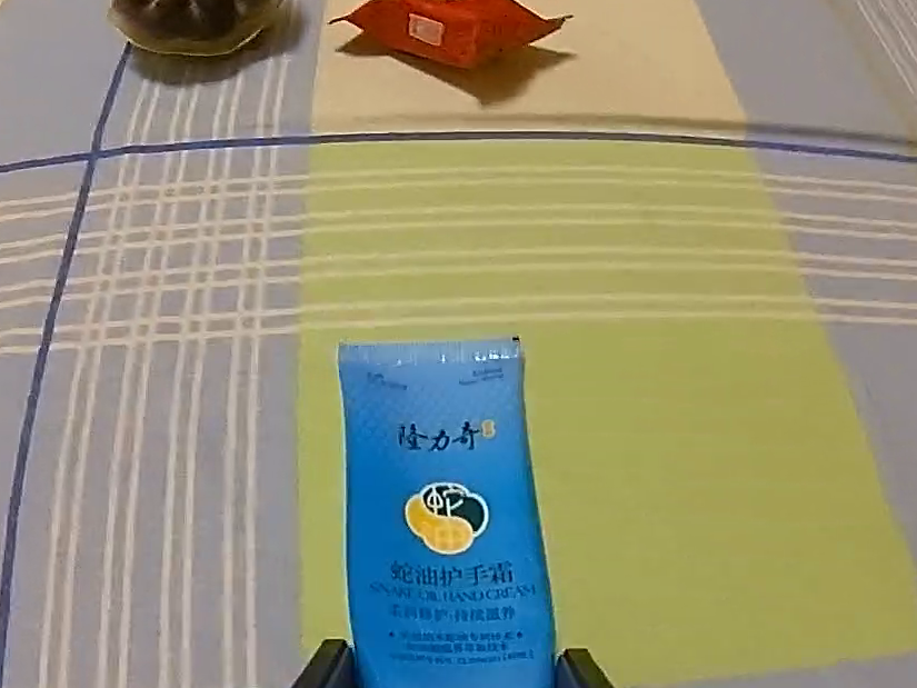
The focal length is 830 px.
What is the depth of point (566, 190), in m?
0.23
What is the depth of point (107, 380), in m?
0.20
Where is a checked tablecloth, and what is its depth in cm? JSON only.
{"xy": [592, 259], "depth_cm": 22.4}
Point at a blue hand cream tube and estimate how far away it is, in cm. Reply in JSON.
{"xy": [441, 560], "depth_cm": 15.4}
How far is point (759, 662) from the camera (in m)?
0.17
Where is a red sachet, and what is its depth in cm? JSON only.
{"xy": [454, 19], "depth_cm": 23.4}
